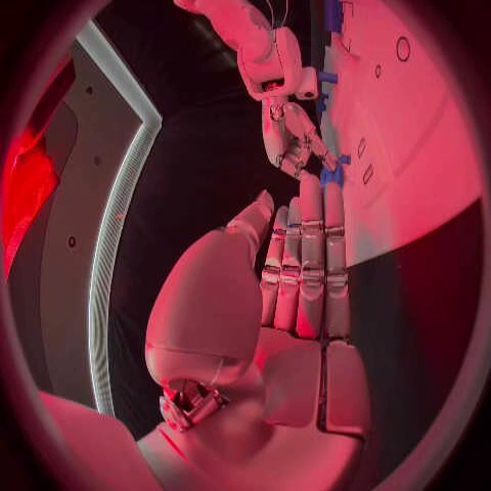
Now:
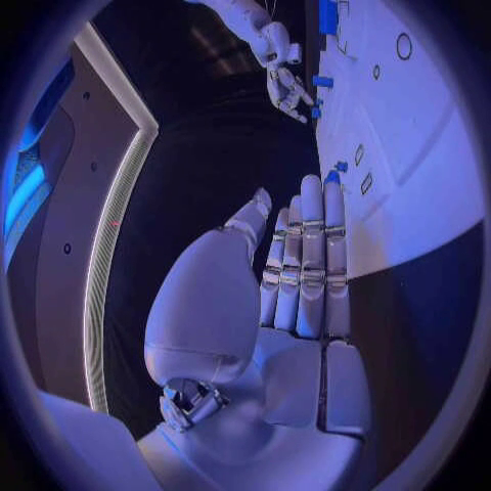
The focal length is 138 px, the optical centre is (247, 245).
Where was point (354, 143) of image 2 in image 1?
[357, 137]
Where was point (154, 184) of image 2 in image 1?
[159, 176]
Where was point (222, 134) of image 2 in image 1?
[226, 126]
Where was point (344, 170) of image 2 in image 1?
[347, 162]
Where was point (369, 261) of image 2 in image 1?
[370, 247]
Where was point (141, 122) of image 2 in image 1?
[144, 115]
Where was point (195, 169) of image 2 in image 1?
[200, 161]
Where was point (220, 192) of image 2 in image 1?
[225, 184]
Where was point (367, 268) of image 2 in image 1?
[368, 253]
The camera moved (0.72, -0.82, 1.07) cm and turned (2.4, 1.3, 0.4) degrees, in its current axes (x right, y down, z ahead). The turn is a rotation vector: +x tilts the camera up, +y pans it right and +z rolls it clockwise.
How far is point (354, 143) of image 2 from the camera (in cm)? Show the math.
In image 1: (357, 137)
Lens distortion: too large to triangulate
Depth by eye ~ 13.4 cm
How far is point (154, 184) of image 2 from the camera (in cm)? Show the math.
In image 1: (159, 176)
Lens distortion: too large to triangulate
Depth by eye ~ 98.7 cm
